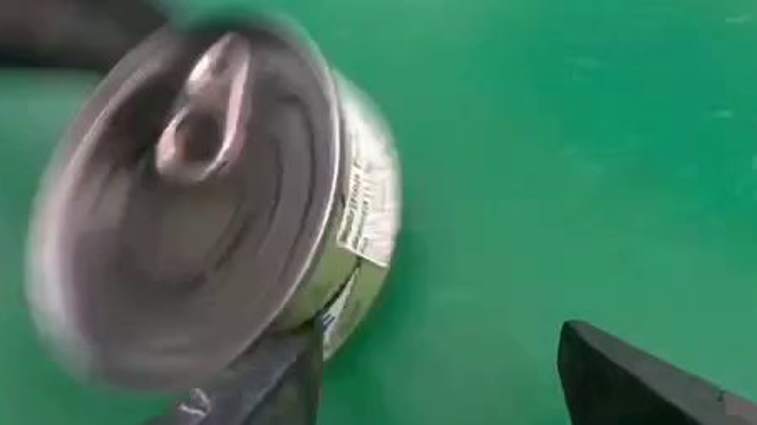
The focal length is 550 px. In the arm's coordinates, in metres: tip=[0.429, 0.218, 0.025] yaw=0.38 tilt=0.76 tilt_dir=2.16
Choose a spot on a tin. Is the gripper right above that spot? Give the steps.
Tin: pixel (345, 302)
Spot straight below the gripper: (469, 382)
Error right in the image ≈ -0.023 m
Error up in the image ≈ 0.012 m
Image right, in the arm's axes = (cos(yaw), sin(yaw)) = (cos(0.38), sin(0.38)) = (0.929, 0.371)
Image up, in the arm's axes = (-sin(yaw), cos(yaw)) = (-0.371, 0.929)
Move = error right × image right + error up × image up = -0.023 × (0.929, 0.371) + 0.012 × (-0.371, 0.929) = (-0.026, 0.003) m
New position = tip + move = (0.429, 0.218) + (-0.026, 0.003) = (0.403, 0.221) m
Distance to move = √((-0.026)² + 0.003²) = 0.026 m
Lined up (within 0.02 m)? 0.026 ≥ 0.02, so no
